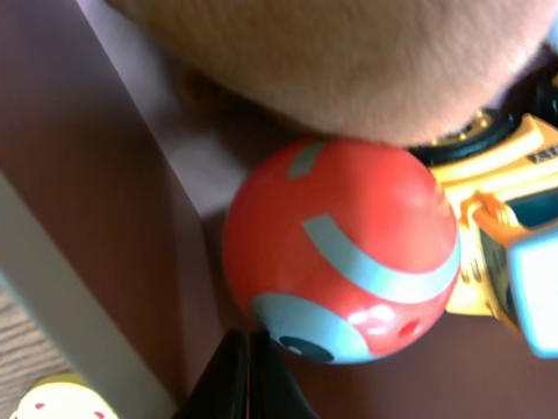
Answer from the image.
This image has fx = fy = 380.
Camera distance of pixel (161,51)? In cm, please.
12.0 cm

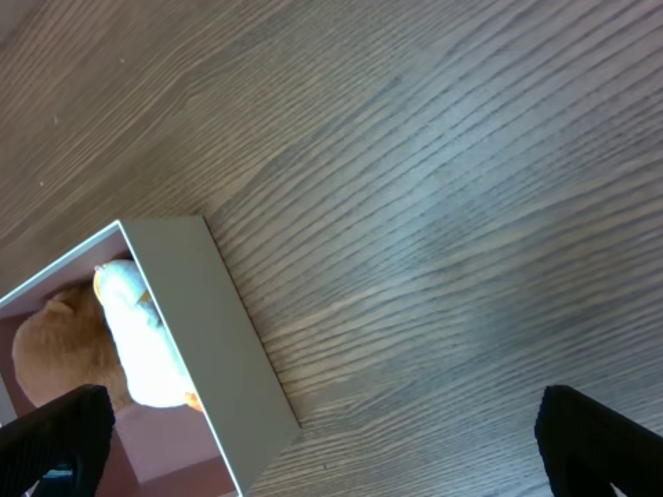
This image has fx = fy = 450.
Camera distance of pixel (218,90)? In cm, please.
35.2 cm

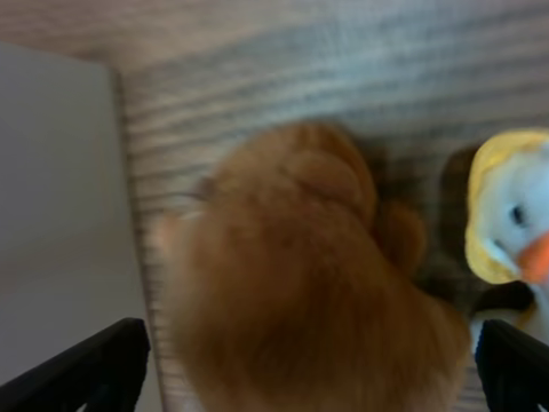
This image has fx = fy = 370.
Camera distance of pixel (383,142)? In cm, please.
14.3 cm

